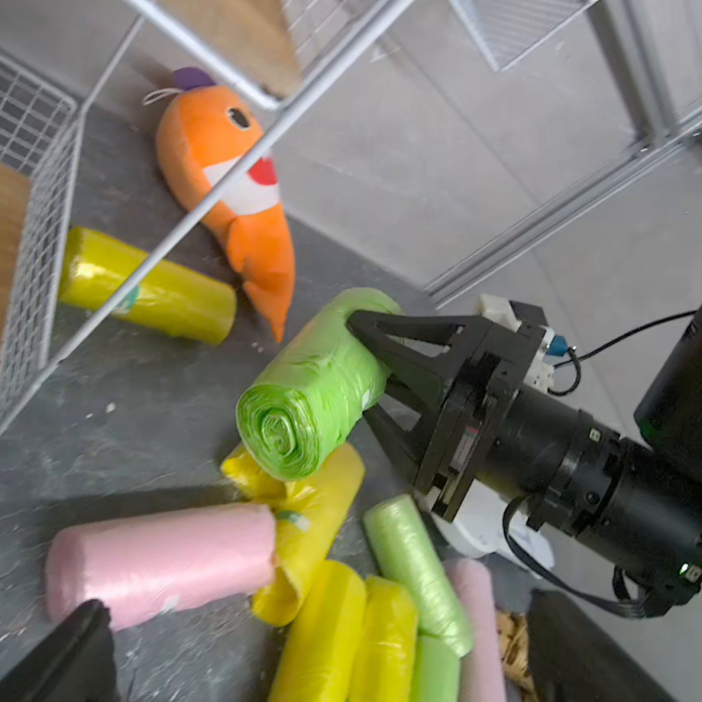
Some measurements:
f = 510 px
Q1. Tell me how long the pink roll at pixel (160, 562) is, end to end.
(a) 114 cm
(b) 27 cm
(c) 55 cm
(d) 13 cm
A1. d

Q2. how far between the pink roll at pixel (160, 562) and the yellow roll at pixel (180, 301)
(a) 32 cm
(b) 10 cm
(c) 57 cm
(d) 18 cm
A2. d

Q3. distance from camera to the yellow roll at pixel (180, 301)?
(a) 80 cm
(b) 39 cm
A3. b

Q4. How far from the camera would you say the green roll at pixel (322, 381) is?
(a) 80 cm
(b) 24 cm
(c) 146 cm
(d) 44 cm
A4. b

